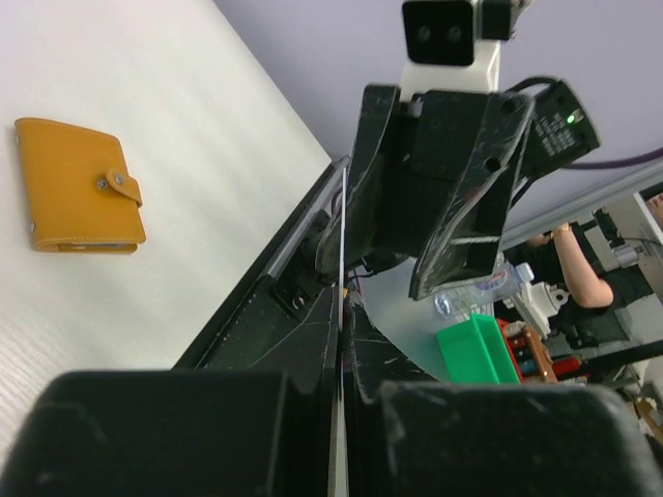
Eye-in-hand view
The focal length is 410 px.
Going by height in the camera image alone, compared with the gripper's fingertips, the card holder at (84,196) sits higher.
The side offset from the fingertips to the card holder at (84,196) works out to 19.7 cm to the left.
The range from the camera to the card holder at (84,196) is 30.8 cm.
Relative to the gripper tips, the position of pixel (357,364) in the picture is lower.
